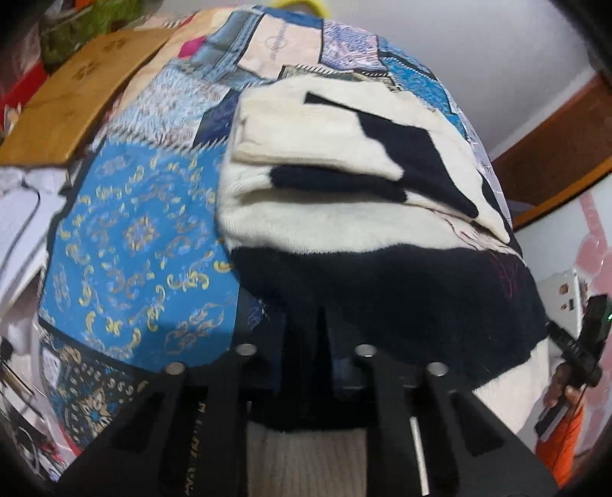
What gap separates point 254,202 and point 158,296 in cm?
9.2

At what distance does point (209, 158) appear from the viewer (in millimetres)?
197

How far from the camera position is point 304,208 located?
0.152m

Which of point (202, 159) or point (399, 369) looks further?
point (202, 159)

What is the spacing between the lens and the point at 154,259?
148mm

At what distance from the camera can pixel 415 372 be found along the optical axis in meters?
0.068

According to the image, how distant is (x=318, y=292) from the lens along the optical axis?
134mm

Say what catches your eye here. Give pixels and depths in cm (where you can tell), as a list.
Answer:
- patchwork bedspread [133,237]: 15.4 cm
- wooden board [76,91]

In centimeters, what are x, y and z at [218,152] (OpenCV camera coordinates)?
(-8.4, -8.9, 19.9)

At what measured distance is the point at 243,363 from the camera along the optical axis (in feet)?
0.241

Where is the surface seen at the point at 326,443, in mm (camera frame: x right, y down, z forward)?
(11, 109, 95)

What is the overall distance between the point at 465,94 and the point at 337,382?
2.089 meters

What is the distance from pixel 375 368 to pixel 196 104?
310 millimetres

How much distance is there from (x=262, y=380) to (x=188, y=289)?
0.319 ft

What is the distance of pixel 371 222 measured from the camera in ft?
0.506

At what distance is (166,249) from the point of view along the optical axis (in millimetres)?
152

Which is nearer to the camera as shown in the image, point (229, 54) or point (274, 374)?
point (274, 374)

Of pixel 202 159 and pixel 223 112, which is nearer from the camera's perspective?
pixel 202 159
